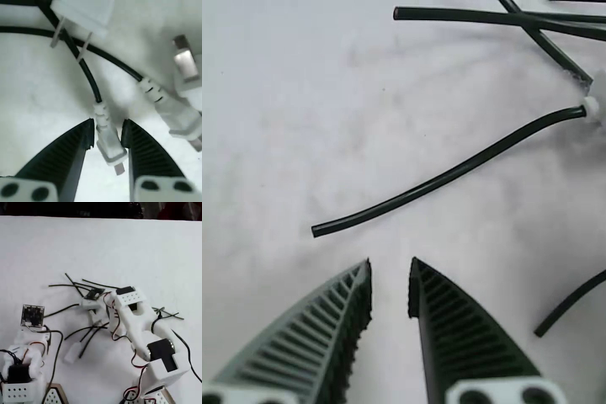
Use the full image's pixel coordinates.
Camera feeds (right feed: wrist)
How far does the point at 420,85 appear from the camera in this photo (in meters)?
0.166

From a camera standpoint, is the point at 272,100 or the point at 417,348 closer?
the point at 417,348

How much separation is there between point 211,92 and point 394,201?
9.9cm

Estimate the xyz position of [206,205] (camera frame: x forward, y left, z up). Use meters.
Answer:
(0.156, 0.082, -0.001)

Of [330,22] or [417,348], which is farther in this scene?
[330,22]

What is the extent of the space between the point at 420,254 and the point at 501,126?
6.2cm

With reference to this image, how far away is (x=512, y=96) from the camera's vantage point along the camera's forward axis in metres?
0.163

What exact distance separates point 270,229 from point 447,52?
0.352ft

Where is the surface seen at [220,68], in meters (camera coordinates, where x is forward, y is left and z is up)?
(0.172, 0.084, 0.061)

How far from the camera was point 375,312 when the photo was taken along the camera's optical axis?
14.3 cm

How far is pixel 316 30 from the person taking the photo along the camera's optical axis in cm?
17.5

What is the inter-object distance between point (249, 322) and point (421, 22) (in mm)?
146

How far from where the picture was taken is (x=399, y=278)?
146mm

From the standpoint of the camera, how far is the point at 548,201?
0.152 metres

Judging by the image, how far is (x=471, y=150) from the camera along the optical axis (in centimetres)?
15.8

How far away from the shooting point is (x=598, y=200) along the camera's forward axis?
15.1cm

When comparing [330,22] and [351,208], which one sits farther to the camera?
[330,22]
